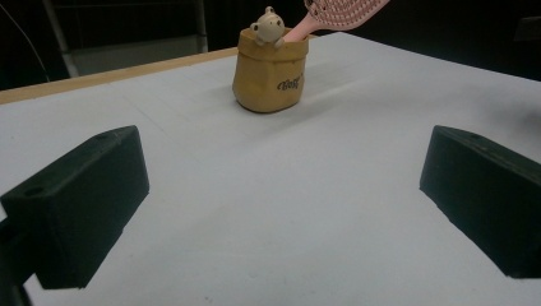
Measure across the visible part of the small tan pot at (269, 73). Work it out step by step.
True size: about 7.2 cm
Edges: (264, 111), (273, 43)
Size in the image = sqrt((273 - 264)^2 + (111 - 43)^2) = 69 px
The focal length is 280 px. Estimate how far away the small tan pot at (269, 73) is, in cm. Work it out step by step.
Distance from the camera = focal length * true size / size in the image = 280 * 7.2 / 69 = 29.2 cm
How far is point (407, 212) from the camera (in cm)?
20.4
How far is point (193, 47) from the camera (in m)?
1.82
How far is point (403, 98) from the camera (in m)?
0.37
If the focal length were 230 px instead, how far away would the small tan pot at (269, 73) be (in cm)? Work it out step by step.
Distance from the camera = focal length * true size / size in the image = 230 * 7.2 / 69 = 24.0 cm
